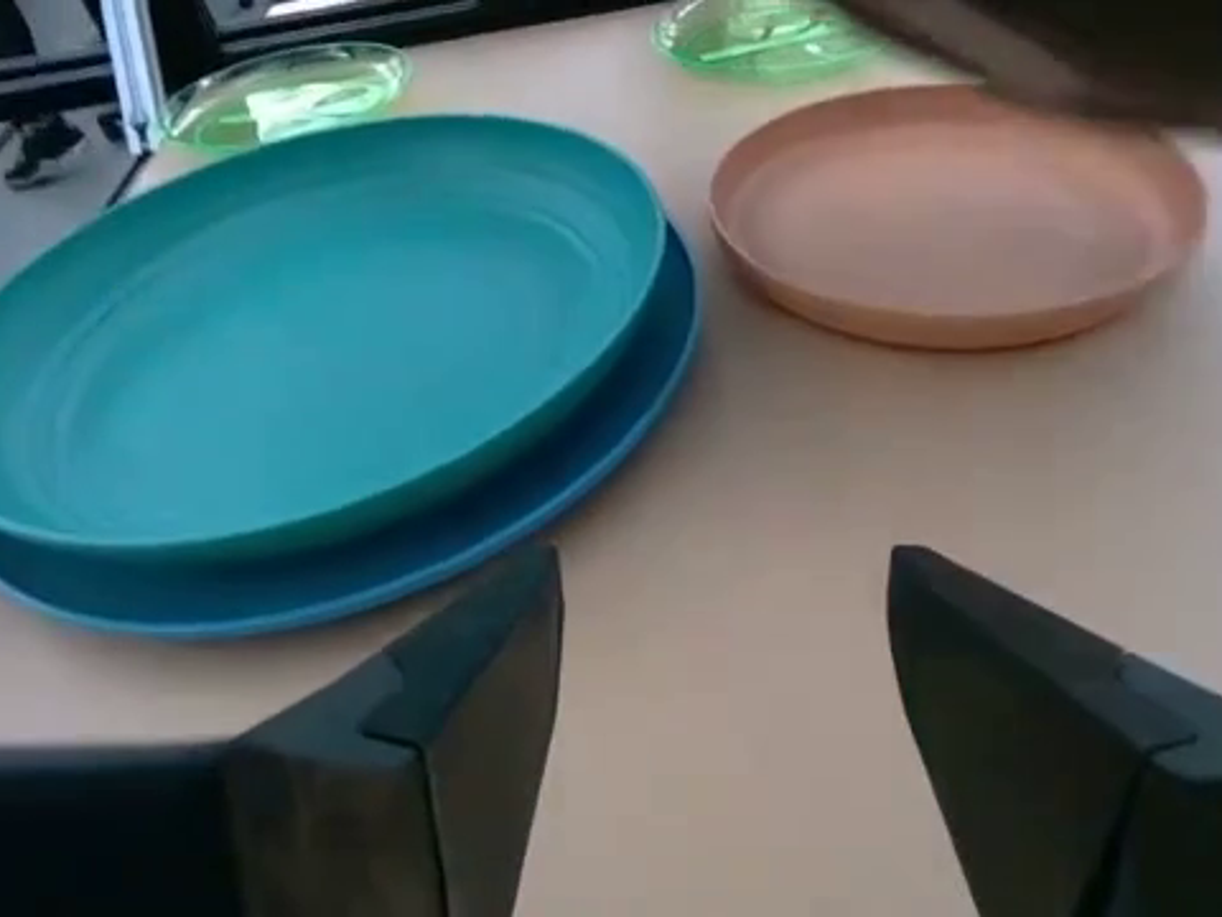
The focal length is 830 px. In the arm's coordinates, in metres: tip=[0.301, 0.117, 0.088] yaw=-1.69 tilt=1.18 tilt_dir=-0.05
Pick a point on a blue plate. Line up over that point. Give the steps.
Blue plate: at (344, 574)
Spot straight below the gripper: (773, 882)
Gap right in the image ~ -0.103 m
Gap up in the image ~ 0.072 m
Image right, in the arm's axes = (cos(yaw), sin(yaw)) = (cos(-1.69), sin(-1.69)) = (-0.119, -0.993)
Image up, in the arm's axes = (-sin(yaw), cos(yaw)) = (0.993, -0.119)
Move = gap right * image right + gap up * image up = -0.103 * (-0.119, -0.993) + 0.072 * (0.993, -0.119) = (0.084, 0.094) m
Goal = tip + move = (0.301, 0.117) + (0.084, 0.094) = (0.385, 0.211) m
Length of the move = sqrt(0.084**2 + 0.094**2) = 0.126 m
Lined up before the move (within 0.02 m)? 0.126 >= 0.02, so no
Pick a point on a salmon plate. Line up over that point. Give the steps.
Salmon plate: at (953, 215)
Spot straight below the gripper: (773, 882)
Gap right in the image ~ 0.102 m
Gap up in the image ~ 0.258 m
Image right, in the arm's axes = (cos(yaw), sin(yaw)) = (cos(-1.69), sin(-1.69)) = (-0.119, -0.993)
Image up, in the arm's axes = (-sin(yaw), cos(yaw)) = (0.993, -0.119)
Move = gap right * image right + gap up * image up = 0.102 * (-0.119, -0.993) + 0.258 * (0.993, -0.119) = (0.244, -0.132) m
Goal = tip + move = (0.301, 0.117) + (0.244, -0.132) = (0.545, -0.015) m
Length of the move = sqrt(0.244**2 + (-0.132)**2) = 0.277 m
Lined up before the move (within 0.02 m)? 0.277 >= 0.02, so no
